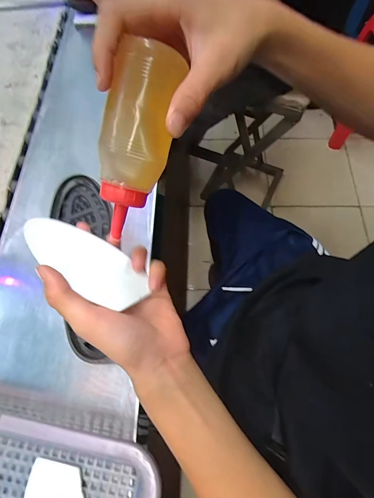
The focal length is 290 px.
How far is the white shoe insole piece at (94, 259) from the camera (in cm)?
26.3
